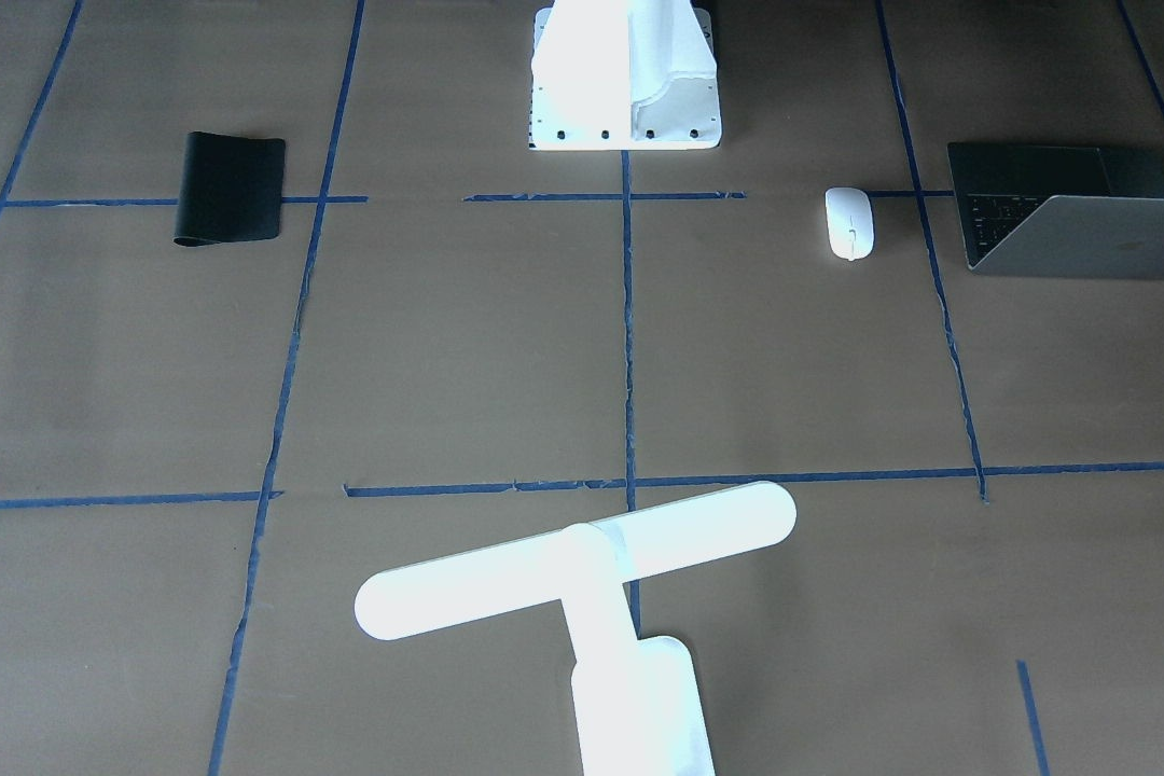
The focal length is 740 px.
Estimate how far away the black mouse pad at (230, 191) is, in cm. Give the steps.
Opposite edges: (178, 188), (283, 194)
Actual size: about 13.1 cm
Apparent size = sqrt((283 - 178)^2 + (194 - 188)^2) = 105 px
Depth = focal length * actual size / apparent size = 740 * 13.1 / 105 = 92.3 cm
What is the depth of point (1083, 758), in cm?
74.0
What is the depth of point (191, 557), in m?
0.78
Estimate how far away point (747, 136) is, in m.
1.05
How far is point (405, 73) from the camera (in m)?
1.07
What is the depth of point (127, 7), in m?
1.10
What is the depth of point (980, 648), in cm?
77.8
